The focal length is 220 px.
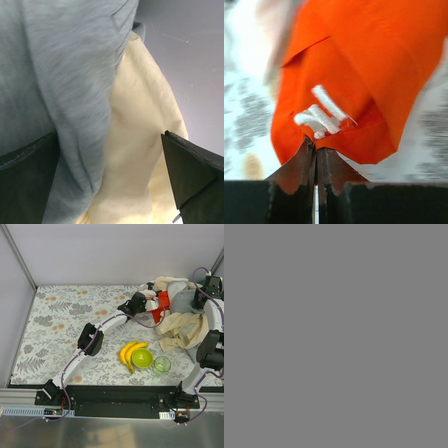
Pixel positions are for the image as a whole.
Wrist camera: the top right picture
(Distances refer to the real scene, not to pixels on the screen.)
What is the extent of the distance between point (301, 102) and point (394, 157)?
0.072 metres

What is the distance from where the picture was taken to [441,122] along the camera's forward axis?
133mm

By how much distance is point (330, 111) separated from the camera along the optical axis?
13.2 cm

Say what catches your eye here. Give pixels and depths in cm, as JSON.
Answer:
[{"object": "cloth", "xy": [375, 46], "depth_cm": 12.4}]

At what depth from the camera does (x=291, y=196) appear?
1.62 inches

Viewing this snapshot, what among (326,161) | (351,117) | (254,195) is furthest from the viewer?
(351,117)

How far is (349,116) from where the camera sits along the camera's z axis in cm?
13.2

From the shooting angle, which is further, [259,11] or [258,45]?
[258,45]

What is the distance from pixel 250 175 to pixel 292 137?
144 mm

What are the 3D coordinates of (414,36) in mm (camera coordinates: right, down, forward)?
(41, -40, 120)

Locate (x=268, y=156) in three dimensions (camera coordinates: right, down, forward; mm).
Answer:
(-72, 48, 231)

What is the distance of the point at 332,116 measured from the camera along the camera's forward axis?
13.3 cm

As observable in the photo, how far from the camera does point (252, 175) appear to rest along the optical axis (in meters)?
0.251

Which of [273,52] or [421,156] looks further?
[273,52]

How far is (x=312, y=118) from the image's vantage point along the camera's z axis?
13.0 centimetres

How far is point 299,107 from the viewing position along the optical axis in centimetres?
13.8

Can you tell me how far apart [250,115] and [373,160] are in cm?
16.3

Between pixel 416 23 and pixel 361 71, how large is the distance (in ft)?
0.123
